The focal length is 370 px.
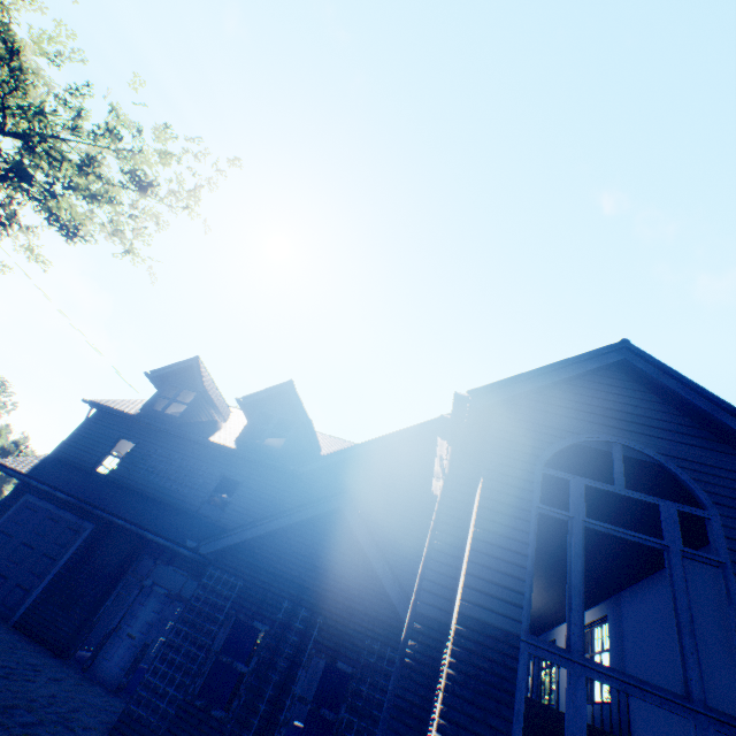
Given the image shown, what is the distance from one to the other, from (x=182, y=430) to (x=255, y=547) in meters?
7.32

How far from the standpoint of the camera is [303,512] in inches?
358

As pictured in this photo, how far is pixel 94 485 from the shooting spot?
42.0 feet

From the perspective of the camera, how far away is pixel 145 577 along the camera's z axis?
440 inches

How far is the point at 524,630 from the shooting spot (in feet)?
15.3

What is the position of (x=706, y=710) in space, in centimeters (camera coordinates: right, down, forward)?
(374, 378, 406)

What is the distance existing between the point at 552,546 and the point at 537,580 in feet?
9.75

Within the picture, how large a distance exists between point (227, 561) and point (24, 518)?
9.44 metres

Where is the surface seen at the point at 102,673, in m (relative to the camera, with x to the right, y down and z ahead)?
(-7.03, 8.10, 9.77)

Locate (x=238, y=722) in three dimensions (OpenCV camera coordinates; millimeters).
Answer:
(-2457, 6737, 6988)

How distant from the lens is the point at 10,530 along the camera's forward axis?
496 inches

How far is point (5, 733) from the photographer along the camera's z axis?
5.48 meters

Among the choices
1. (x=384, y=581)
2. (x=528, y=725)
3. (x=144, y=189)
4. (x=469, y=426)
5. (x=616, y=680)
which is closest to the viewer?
(x=616, y=680)

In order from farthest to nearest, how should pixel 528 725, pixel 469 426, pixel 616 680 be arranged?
pixel 528 725 > pixel 469 426 > pixel 616 680

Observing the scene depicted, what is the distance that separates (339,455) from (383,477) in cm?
170

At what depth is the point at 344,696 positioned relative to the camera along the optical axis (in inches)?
279

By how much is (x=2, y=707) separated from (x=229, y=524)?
20.2 ft

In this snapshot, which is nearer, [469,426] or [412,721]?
[412,721]

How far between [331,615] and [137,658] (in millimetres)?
6118

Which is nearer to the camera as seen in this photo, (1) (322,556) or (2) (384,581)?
(2) (384,581)

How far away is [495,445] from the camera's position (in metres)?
6.45

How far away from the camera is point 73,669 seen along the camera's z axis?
9555 mm

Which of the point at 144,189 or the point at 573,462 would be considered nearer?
the point at 573,462
